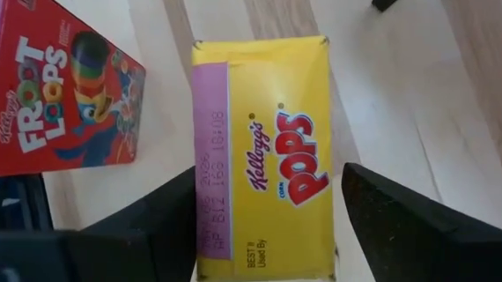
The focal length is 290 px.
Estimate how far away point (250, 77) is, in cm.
7.1
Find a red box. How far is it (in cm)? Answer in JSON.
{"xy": [55, 84], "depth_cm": 12.4}
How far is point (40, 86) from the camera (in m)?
0.117
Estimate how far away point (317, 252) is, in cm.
7.3
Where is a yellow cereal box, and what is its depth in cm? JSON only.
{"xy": [262, 85], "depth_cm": 7.2}
